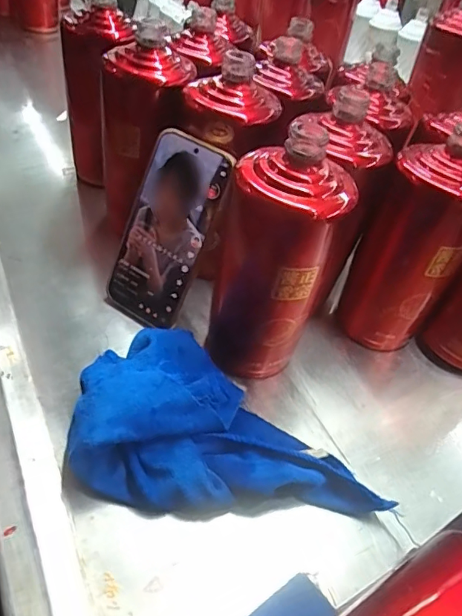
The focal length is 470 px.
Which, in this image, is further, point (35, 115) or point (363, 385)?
point (35, 115)

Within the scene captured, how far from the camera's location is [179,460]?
31.1cm

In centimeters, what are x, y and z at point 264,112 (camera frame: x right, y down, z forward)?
(2.6, -15.3, 37.2)

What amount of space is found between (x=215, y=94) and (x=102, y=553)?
338mm

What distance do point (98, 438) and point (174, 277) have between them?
0.151 meters

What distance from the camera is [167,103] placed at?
1.261 ft

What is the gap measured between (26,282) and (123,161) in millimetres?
145

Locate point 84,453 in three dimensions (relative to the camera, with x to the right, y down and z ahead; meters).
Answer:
(-0.092, 0.091, 0.296)

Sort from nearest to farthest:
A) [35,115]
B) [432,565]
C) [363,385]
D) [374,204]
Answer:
[432,565] → [374,204] → [363,385] → [35,115]

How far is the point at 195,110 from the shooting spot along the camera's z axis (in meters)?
0.373

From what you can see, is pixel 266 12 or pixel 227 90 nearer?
pixel 227 90

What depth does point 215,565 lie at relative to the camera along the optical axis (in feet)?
0.977

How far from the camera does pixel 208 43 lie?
1.439 feet

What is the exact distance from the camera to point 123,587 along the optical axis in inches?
10.78

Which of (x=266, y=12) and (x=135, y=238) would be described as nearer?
(x=135, y=238)

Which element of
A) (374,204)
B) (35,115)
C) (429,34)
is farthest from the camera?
(35,115)

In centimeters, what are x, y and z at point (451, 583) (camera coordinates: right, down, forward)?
(8.9, 11.1, 19.1)

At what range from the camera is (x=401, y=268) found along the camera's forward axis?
38.3cm

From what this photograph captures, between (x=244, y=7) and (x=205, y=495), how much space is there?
0.896 meters

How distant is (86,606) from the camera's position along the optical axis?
26.6cm

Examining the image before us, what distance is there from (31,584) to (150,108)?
1.151 ft

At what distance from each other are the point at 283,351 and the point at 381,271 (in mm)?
107

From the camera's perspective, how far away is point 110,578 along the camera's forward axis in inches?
10.86
